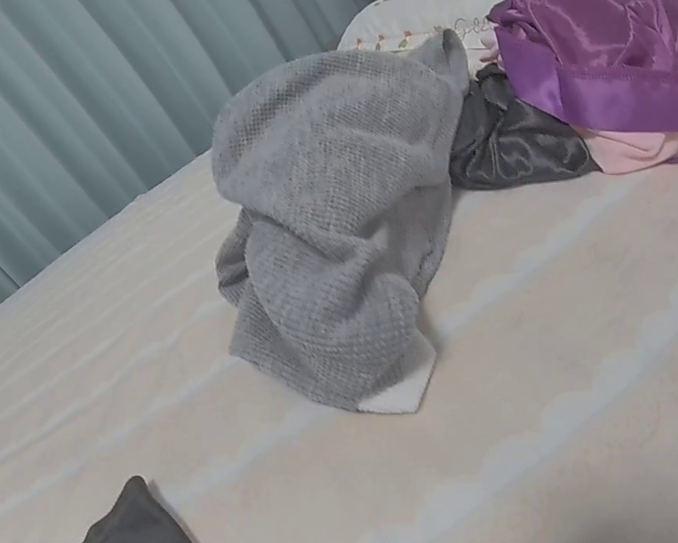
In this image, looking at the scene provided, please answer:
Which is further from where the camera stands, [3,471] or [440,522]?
[3,471]

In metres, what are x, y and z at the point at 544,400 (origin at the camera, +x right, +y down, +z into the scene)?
(0.085, 0.046, 0.160)

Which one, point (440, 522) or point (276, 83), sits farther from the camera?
point (276, 83)

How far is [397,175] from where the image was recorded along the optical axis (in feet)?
0.775

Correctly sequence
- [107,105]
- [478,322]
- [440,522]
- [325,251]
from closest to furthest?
1. [440,522]
2. [325,251]
3. [478,322]
4. [107,105]

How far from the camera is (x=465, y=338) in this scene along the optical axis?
202 millimetres

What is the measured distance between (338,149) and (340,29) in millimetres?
1401

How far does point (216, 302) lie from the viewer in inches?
12.55

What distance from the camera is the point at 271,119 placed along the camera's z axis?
0.256 m

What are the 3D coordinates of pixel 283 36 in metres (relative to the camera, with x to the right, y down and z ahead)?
(-0.129, -0.777, 1.312)

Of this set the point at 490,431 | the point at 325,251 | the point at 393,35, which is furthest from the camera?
the point at 393,35

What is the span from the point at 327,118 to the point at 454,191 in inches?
4.90

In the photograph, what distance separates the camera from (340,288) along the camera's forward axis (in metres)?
0.169

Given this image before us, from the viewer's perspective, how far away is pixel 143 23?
3.568 feet

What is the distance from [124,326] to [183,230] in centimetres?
19.8

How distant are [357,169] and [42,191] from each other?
4.251 feet

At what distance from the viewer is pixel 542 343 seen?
184mm

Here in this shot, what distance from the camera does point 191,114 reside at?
124.2cm

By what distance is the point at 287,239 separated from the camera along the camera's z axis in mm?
206

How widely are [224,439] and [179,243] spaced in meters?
0.345

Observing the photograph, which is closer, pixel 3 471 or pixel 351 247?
pixel 351 247

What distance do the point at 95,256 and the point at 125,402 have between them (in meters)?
0.545

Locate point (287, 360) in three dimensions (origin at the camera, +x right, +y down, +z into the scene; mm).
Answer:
(-23, 42, 192)
